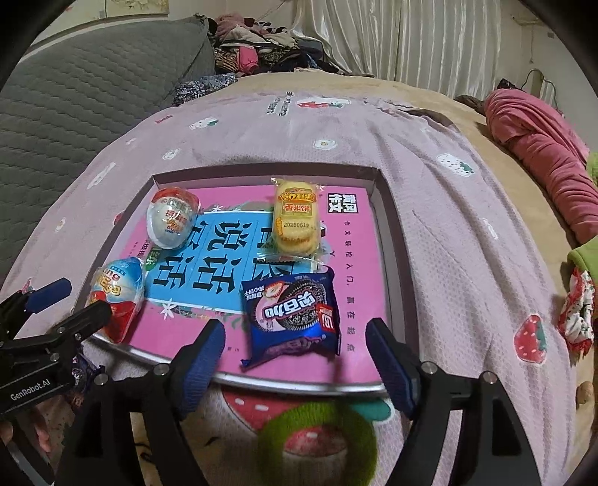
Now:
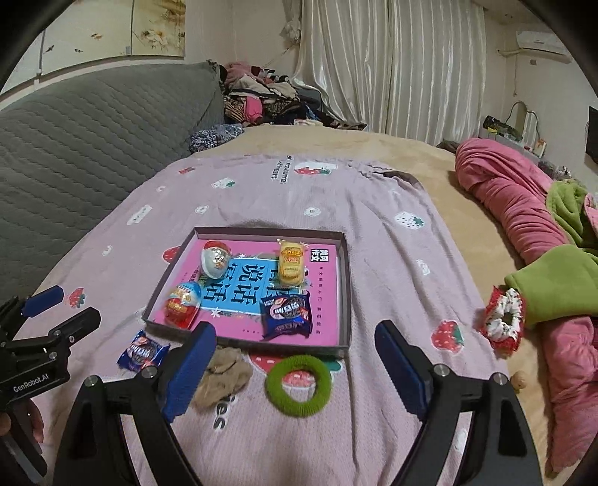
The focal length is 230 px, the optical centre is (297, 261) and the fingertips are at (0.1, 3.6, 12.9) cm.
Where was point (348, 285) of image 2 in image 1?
[397, 250]
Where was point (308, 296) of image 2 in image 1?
[330, 277]
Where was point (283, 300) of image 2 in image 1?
[282, 287]
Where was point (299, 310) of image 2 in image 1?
[316, 310]
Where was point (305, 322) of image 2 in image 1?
[327, 336]
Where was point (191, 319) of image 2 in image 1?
[127, 324]
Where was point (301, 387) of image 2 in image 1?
[319, 456]
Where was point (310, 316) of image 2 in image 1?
[336, 319]
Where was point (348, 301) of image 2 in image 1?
[401, 280]
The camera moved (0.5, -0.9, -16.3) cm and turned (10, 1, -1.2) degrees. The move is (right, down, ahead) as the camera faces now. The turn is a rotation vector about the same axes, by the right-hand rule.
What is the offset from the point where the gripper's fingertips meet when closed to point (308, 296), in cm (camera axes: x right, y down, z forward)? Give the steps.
In image 1: (330, 277)
Lens distortion: small
Without the rotation = (330, 277) rotated by (-10, -1, 1.2) degrees = (326, 319)
Disparity in y = 319 − 296 = 23 px
Pixels from centre = 319 − 261 = 58 px
Depth = (focal length × move down − pixels from centre × move ahead) ÷ disparity = (230 × (-0.9) − 58 × (-16.3)) ÷ 23 = (-207 − (-945.4)) ÷ 23 = 738.4 ÷ 23 = 32.1 cm
Right of the camera = (x − centre x) × depth ÷ focal length = (308 − 297) × 32.1 ÷ 230 = 1.5 cm
Down from the camera = (y − centre y) × depth ÷ focal length = (296 − 261) × 32.1 ÷ 230 = 4.9 cm
From the fingertips = (right, down, depth) − fingertips = (1.5, 4.9, 32.1) − (0.1, 3.6, 12.9) = (1.4, 1.3, 19.2) cm
Between the fingers? no
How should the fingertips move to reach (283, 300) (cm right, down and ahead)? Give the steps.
In image 1: (282, 287)
Lens distortion: small
Without the rotation = (282, 287) rotated by (-10, -1, 1.2) degrees = (276, 329)
Disparity in y = 329 − 300 = 29 px
Pixels from centre = 329 − 261 = 68 px
Depth = (focal length × move down − pixels from centre × move ahead) ÷ disparity = (230 × (-0.9) − 68 × (-16.3)) ÷ 29 = (-207 − (-1108.4)) ÷ 29 = 901.4 ÷ 29 = 31.1 cm
Right of the camera = (x − centre x) × depth ÷ focal length = (283 − 297) × 31.1 ÷ 230 = -1.9 cm
Down from the camera = (y − centre y) × depth ÷ focal length = (300 − 261) × 31.1 ÷ 230 = 5.3 cm
From the fingertips = (right, down, depth) − fingertips = (-1.9, 5.3, 31.1) − (0.1, 3.6, 12.9) = (-2.0, 1.7, 18.2) cm
Between the fingers? no
